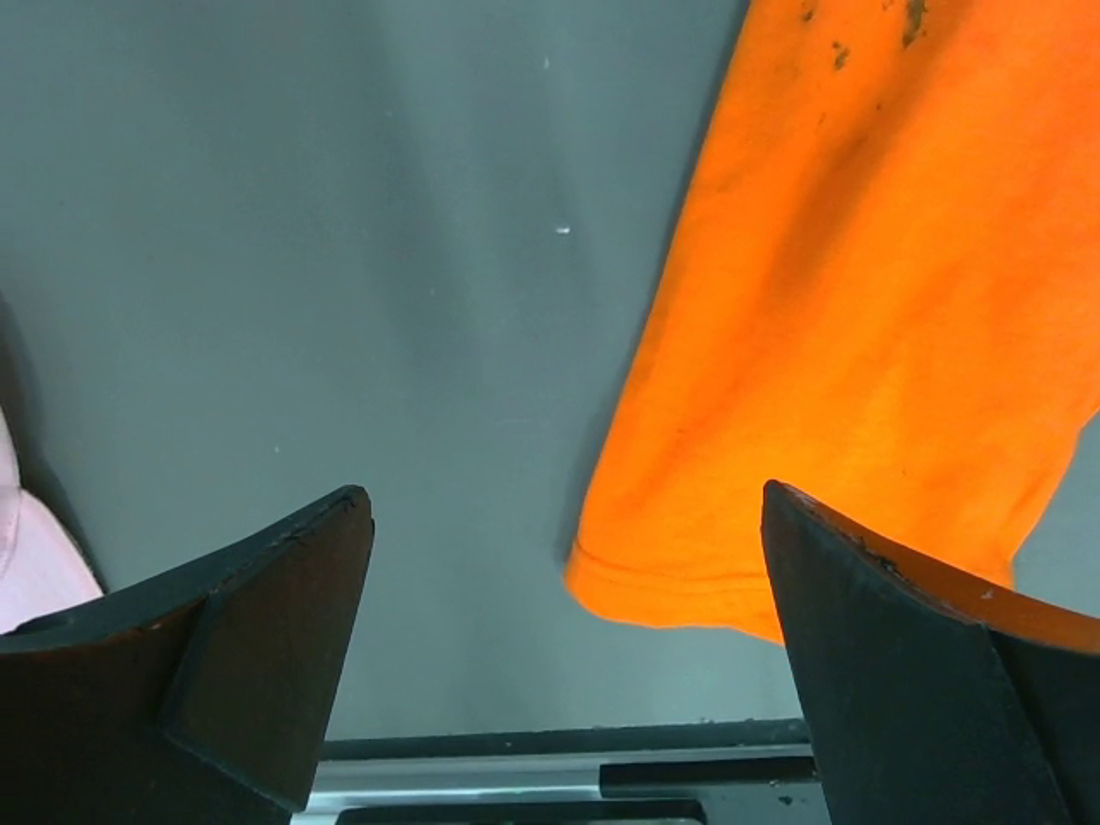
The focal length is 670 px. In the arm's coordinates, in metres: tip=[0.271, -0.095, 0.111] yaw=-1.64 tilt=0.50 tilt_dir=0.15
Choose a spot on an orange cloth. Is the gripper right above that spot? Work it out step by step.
Orange cloth: pixel (872, 336)
Spot straight below the gripper: (598, 366)
Gap right in the image: about 0.087 m
Gap up in the image: about 0.017 m
Image right, in the arm's axes = (cos(yaw), sin(yaw)) = (cos(-1.64), sin(-1.64)) = (-0.069, -0.998)
Image up, in the arm's axes = (-sin(yaw), cos(yaw)) = (0.998, -0.069)
Move = gap right * image right + gap up * image up = 0.087 * (-0.069, -0.998) + 0.017 * (0.998, -0.069) = (0.011, -0.088) m
Target = tip + move = (0.271, -0.095) + (0.011, -0.088) = (0.282, -0.183) m
Distance to move = sqrt(0.011^2 + (-0.088)^2) = 0.089 m
Lined up (within 0.02 m)? 0.089 >= 0.02, so no
